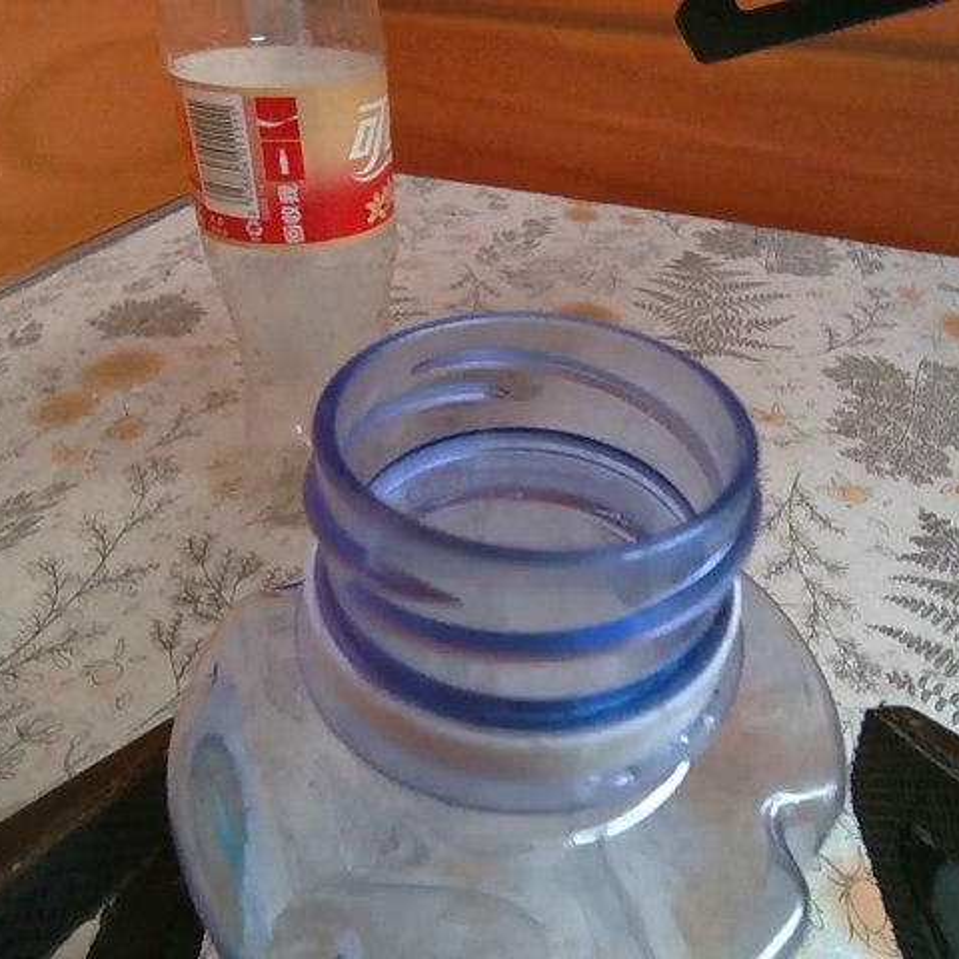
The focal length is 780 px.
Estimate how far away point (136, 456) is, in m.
0.339
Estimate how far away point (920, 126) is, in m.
0.573
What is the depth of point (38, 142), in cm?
51.3
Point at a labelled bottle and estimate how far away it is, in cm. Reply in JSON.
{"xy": [282, 78], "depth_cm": 20.7}
